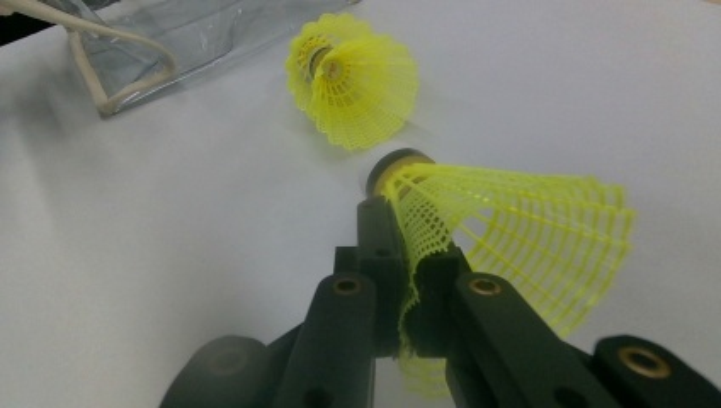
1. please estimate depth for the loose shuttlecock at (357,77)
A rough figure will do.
9 inches
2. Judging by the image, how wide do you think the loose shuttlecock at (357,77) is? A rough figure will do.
3 inches
